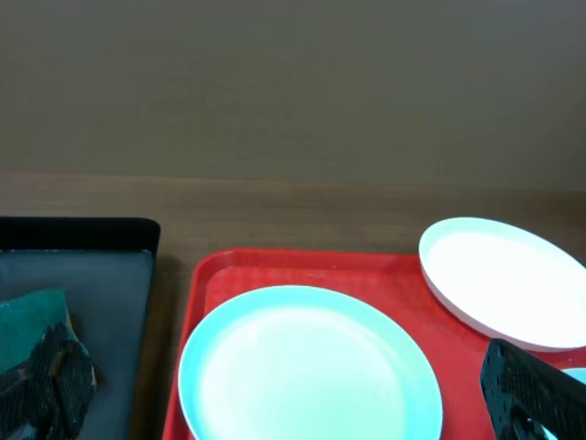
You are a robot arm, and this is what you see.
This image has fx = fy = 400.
Scanning the photo from its left edge to its right, does the centre come after or before the sponge?
after
If this photo were flipped horizontally, which side would the sponge be on, left or right?
right
If you cut the photo in half but wanted to keep the white plate at 506,280, which half would you throw away, right or left?
left
For someone behind the camera facing the same way, is the white plate at 506,280 on their right-hand side?
yes
